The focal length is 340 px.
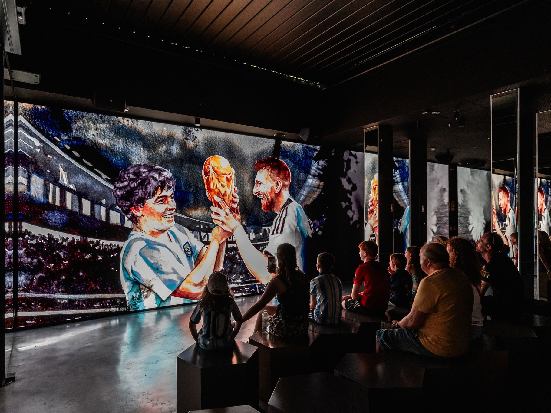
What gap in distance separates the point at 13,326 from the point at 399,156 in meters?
8.99

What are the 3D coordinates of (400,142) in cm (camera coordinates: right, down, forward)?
(284, -146, 790)

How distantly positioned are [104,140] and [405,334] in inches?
201

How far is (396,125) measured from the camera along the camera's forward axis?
21.4ft

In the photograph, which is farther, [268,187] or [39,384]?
[268,187]

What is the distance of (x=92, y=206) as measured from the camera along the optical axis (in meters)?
5.30

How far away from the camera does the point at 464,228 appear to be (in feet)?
35.4

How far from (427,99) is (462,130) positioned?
1.97m

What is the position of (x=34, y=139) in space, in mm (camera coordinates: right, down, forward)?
(-3489, -969, 4822)

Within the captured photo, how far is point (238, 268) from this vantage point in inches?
276

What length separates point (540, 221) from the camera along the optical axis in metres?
5.59

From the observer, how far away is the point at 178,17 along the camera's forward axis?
177 inches

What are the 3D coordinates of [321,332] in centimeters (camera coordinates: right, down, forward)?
(42, 115, 315)

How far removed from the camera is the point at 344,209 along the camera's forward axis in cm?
864

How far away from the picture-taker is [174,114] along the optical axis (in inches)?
223

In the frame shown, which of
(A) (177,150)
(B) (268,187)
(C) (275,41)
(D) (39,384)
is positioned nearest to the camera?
(D) (39,384)

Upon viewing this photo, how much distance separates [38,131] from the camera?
487 centimetres

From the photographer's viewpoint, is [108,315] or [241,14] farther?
[108,315]

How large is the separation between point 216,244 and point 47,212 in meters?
2.91

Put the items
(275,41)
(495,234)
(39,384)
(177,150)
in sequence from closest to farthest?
(39,384)
(495,234)
(275,41)
(177,150)

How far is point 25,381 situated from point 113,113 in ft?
13.0

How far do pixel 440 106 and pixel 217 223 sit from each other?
172 inches
